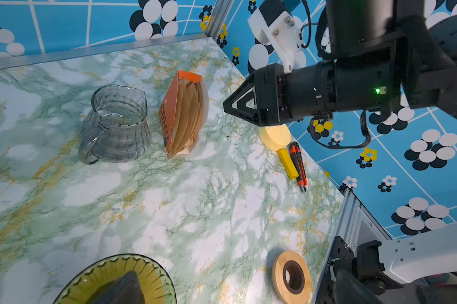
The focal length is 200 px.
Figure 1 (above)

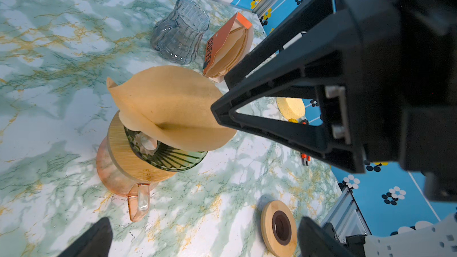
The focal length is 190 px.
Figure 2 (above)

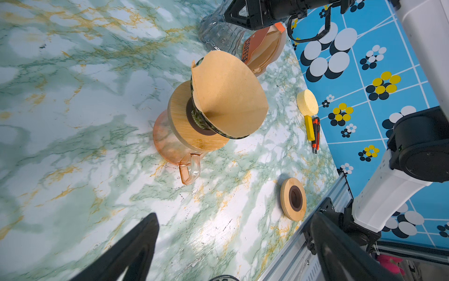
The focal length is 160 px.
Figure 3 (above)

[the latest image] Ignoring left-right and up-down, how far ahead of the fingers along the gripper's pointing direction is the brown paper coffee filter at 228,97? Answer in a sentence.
Moving straight along its axis, the tool tip reaches the level of the brown paper coffee filter at 228,97 after 15 centimetres.

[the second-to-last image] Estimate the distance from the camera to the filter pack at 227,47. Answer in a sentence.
The depth of the filter pack at 227,47 is 44 centimetres.

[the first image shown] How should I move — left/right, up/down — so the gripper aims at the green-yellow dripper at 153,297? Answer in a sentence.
Lining up the fingers on the green-yellow dripper at 153,297 means moving them 8 centimetres left and 11 centimetres down.

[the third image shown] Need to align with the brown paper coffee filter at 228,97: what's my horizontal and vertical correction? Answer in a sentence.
You point straight at the brown paper coffee filter at 228,97 after moving 1 centimetre left and 3 centimetres up.

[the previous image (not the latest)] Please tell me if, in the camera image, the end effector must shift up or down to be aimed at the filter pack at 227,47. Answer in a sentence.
To be aimed dead at the filter pack at 227,47, I should move in my camera view up.

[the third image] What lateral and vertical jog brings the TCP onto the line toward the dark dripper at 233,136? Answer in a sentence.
Centering the claw on the dark dripper at 233,136 means moving it 0 centimetres right and 1 centimetre up.

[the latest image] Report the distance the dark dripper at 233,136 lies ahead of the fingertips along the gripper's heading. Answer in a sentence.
The fingertips would come level with the dark dripper at 233,136 after a forward move of 8 centimetres.

